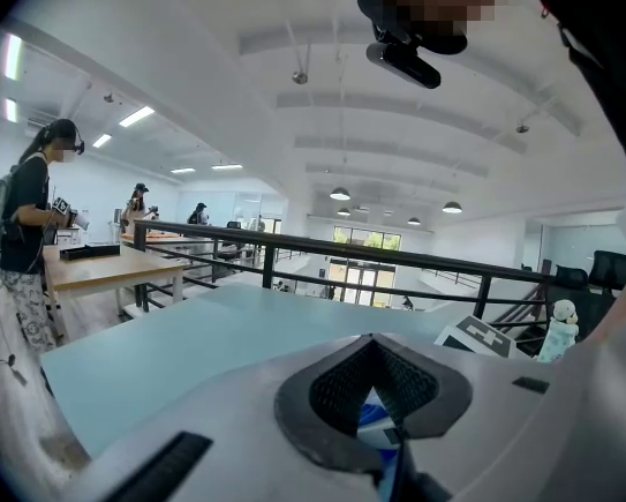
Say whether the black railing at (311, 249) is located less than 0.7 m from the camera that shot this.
No
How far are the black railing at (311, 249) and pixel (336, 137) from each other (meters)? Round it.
4.2 m
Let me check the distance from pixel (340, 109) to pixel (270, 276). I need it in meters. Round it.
3.6 m
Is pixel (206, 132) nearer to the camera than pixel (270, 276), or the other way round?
Pixel (270, 276)
